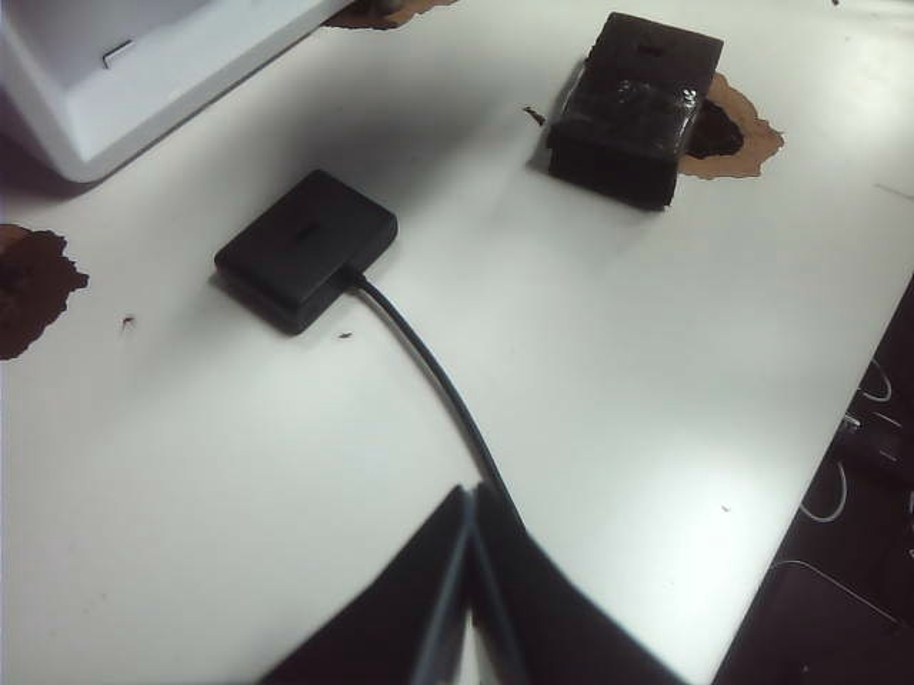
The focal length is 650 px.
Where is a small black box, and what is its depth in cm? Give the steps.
Location: (617, 139)
Edge pixels: (575, 88), (690, 126)
Size in the image = sqrt((690 - 575)**2 + (126 - 88)**2) = 121 px
Actual size ~ 6.3 cm
Depth = focal length * actual size / size in the image = 650 * 6.3 / 121 = 33.8 cm
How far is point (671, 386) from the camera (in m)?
0.30
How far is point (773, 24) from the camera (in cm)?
42.5
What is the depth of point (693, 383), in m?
0.30
